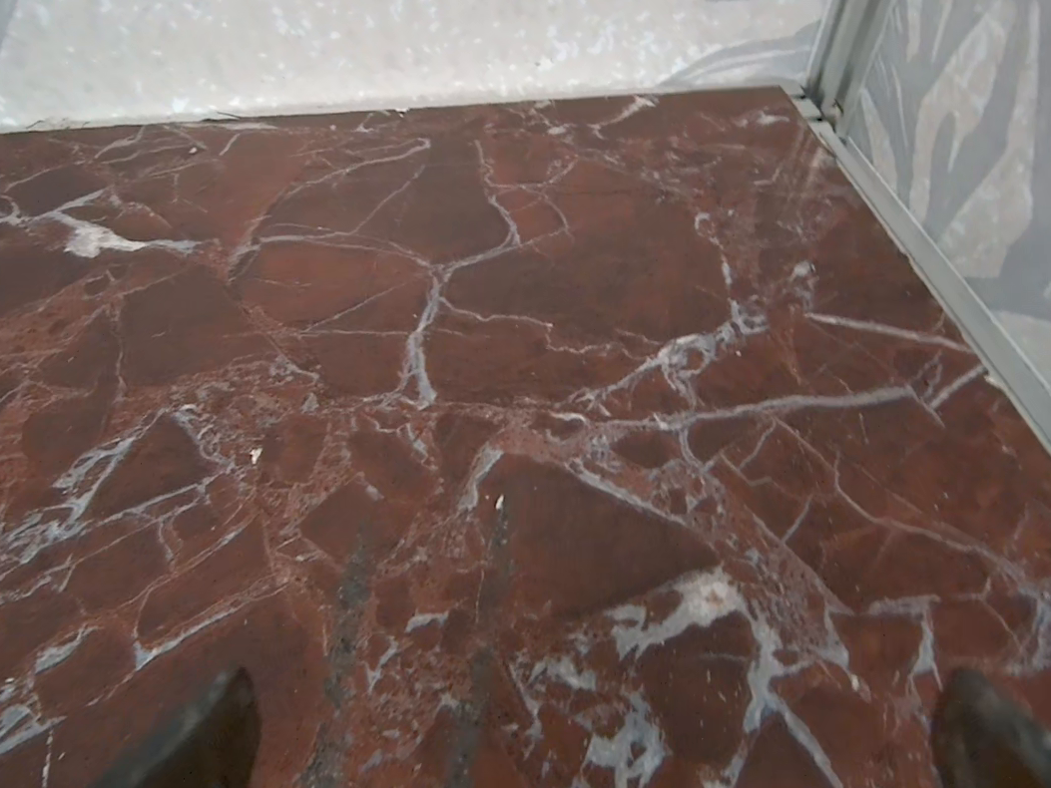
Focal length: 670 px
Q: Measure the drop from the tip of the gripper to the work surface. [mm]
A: 144 millimeters.
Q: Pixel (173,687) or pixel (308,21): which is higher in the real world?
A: Pixel (308,21).
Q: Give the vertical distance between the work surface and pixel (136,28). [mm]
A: 36 millimeters.
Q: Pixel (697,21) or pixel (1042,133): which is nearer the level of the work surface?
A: Pixel (697,21).
